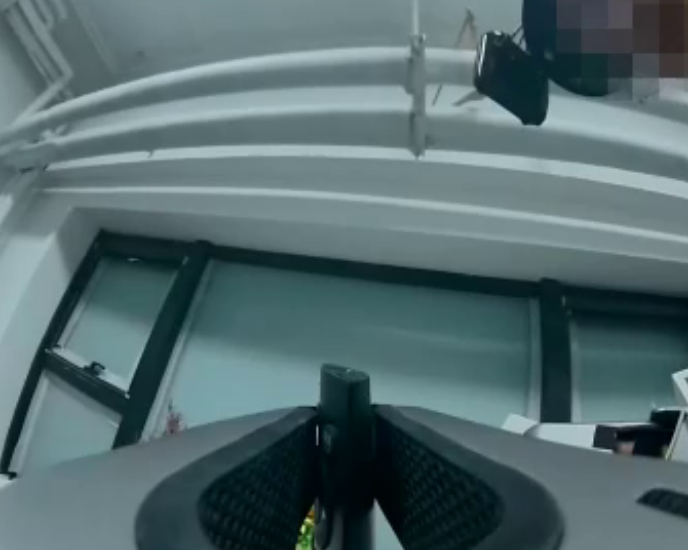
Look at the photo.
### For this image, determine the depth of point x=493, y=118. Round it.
85cm

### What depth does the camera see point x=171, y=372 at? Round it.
136cm

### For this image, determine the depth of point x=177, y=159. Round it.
135cm

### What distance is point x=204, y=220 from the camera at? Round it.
138cm

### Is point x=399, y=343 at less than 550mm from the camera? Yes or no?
no

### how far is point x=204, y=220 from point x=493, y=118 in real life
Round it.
127cm

